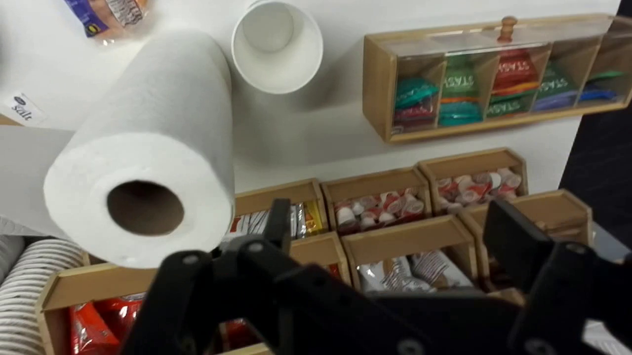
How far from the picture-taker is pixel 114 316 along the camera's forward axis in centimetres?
39.5

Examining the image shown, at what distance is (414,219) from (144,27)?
45.3 centimetres

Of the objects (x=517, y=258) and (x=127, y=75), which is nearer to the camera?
(x=517, y=258)

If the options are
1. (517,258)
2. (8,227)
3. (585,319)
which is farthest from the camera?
(8,227)

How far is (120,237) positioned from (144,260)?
0.024 meters

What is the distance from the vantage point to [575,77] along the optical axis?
1.593 feet

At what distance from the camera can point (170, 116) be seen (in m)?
0.217

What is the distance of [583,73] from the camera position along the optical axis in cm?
47.6

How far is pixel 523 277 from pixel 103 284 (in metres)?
0.418

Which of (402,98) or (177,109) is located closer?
(177,109)

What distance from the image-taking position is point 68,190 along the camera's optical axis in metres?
0.202

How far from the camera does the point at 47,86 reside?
42.4 cm

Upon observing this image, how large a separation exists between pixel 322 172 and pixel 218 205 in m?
0.355

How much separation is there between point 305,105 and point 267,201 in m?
0.154

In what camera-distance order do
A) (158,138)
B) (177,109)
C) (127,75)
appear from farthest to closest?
1. (127,75)
2. (177,109)
3. (158,138)

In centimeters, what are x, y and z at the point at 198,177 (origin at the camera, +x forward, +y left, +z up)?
(21.3, 7.1, 0.1)

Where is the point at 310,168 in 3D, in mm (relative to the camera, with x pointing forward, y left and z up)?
(565, 13, 16)

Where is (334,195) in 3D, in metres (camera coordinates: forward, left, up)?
(0.559, -0.023, -0.025)

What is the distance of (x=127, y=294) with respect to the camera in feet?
1.275

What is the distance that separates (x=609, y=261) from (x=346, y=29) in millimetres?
405

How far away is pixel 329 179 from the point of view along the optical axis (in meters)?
0.585

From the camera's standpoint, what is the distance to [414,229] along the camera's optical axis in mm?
487

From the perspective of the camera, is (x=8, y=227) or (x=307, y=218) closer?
(x=8, y=227)
